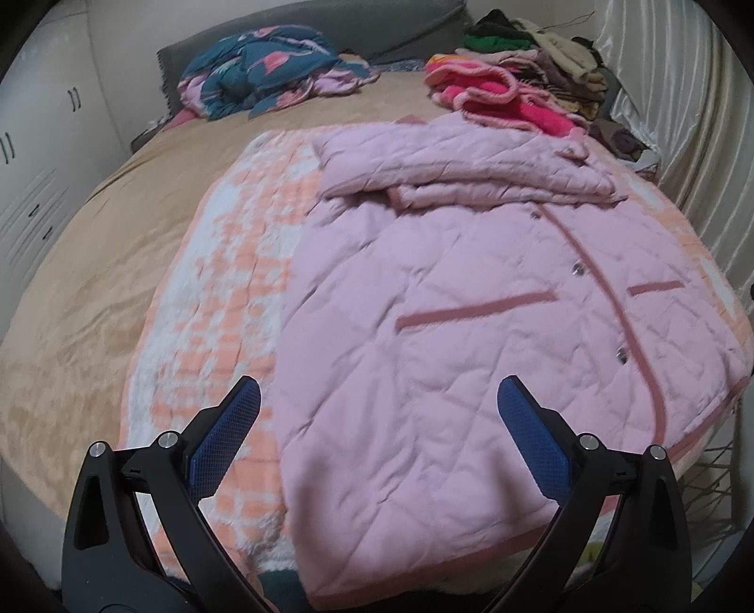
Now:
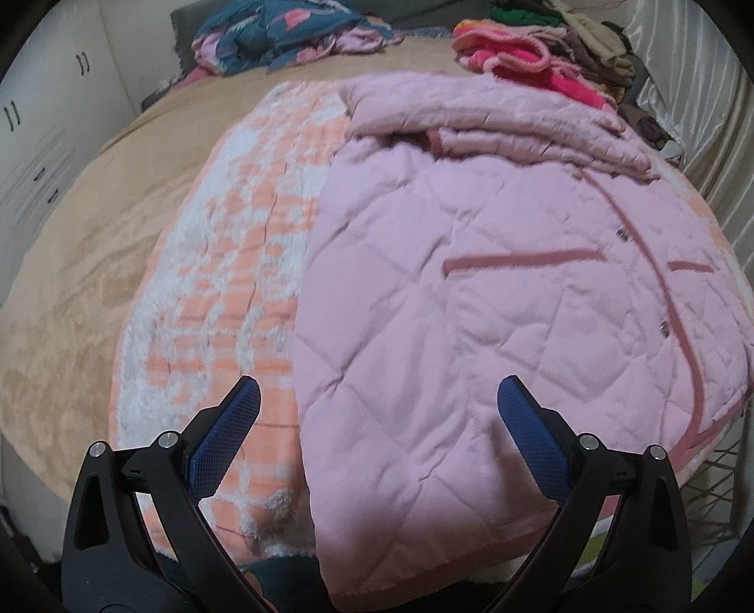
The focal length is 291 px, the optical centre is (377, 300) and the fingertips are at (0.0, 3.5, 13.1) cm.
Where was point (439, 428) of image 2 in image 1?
[392, 461]
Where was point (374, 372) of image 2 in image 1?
[336, 417]
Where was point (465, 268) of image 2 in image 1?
[415, 324]
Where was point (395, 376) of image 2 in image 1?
[353, 421]
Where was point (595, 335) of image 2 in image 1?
[539, 374]
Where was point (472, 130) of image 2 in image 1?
[431, 184]
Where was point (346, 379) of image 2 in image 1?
[314, 423]
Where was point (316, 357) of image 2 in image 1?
[290, 406]
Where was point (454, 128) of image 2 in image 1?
[414, 184]
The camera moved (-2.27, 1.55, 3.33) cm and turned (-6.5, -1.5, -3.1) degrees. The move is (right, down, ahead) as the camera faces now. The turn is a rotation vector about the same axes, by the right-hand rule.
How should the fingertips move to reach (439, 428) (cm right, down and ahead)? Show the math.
Same point in image 1: (392, 461)
Lens distortion: too large to triangulate
Depth ≈ 13.3 cm
Right of the camera ≈ 3.1 cm
Down from the camera ≈ 6.4 cm
Offset = (right, down, depth) - fingertips = (3.1, 6.4, 13.3) - (0.0, 3.5, 13.1) = (3.1, 2.9, 0.2) cm
Would the fingertips close on that exact spot? no
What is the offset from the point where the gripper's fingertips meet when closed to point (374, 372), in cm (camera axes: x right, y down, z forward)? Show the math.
Same point in image 1: (336, 417)
Lens distortion: too large to triangulate
Depth ≈ 14.3 cm
Right of the camera = (x - centre x) * depth / focal length = (374 - 377) * 14.3 / 291 = -0.1 cm
Down from the camera = (y - centre y) * depth / focal length = (372 - 300) * 14.3 / 291 = 3.5 cm
Offset = (right, down, depth) - fingertips = (-0.1, 3.5, 14.3) - (0.0, 3.5, 13.1) = (-0.1, 0.0, 1.2) cm
Would the fingertips close on that exact spot? maybe
